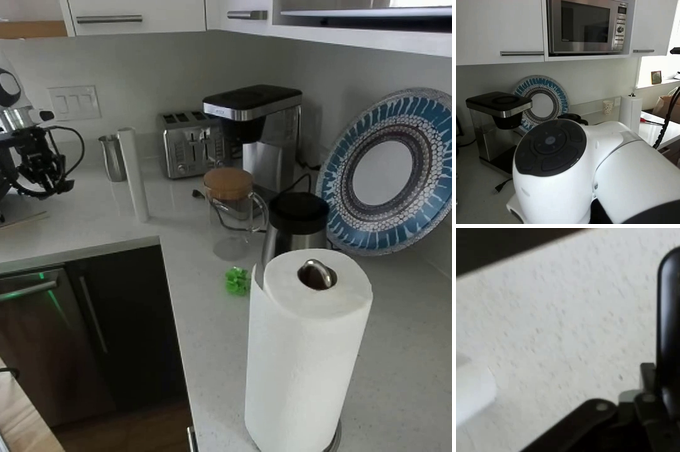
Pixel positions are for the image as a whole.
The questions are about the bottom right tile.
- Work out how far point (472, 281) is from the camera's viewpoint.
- approx. 332mm
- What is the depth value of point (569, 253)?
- approx. 291mm
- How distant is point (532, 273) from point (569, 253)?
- approx. 40mm
